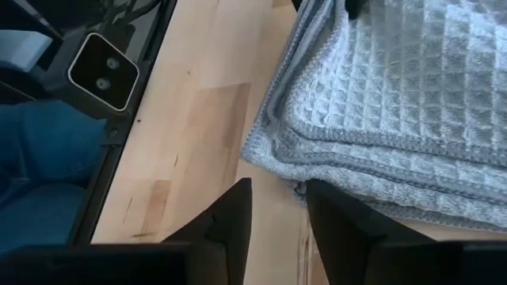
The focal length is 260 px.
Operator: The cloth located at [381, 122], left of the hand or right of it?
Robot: Right.
